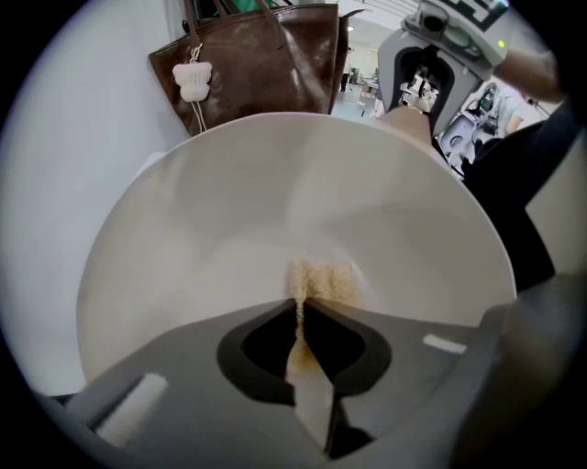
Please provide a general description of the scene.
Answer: The camera looks past dark gripper fingertips into a large, round, pale container, with a textured beige item at the fingertips. Behind the container are a brown bag with a white charm and, to the right, a grey mechanical device beside a person's arm. A bright indoor space is partly visible in the background.
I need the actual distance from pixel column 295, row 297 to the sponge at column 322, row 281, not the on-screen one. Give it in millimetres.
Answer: 28 millimeters
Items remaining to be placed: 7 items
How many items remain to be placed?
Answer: There are 7 items remaining to be placed.
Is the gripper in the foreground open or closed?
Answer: The gripper appears to be closed, with its black fingertips brought together around a beige item.
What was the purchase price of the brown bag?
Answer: The photo does not show what the brown bag cost, so I cannot tell.
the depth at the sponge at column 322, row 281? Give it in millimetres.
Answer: 122 millimeters
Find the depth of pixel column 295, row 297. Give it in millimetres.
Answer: 115 millimeters
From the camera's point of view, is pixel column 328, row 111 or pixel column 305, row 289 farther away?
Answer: pixel column 328, row 111
